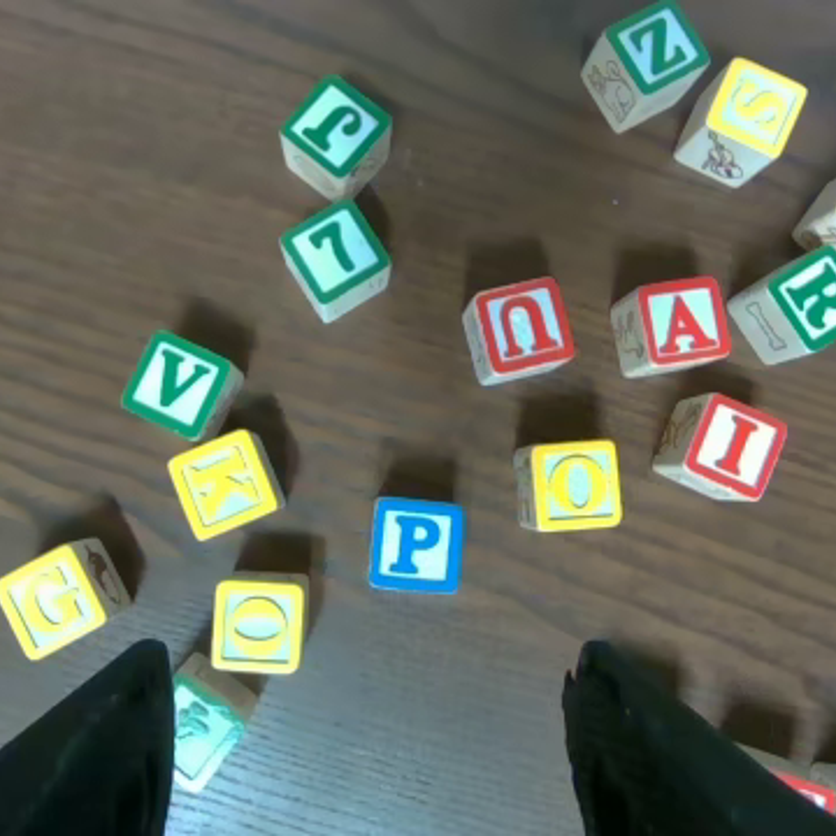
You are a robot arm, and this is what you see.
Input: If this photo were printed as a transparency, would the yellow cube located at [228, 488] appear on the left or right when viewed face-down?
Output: right
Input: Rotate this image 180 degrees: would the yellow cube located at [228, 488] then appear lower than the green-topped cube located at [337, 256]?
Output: no
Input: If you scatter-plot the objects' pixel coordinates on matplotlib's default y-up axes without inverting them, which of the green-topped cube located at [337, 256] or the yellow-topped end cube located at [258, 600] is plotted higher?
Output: the yellow-topped end cube
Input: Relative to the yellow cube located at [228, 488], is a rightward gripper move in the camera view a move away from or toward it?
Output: away from
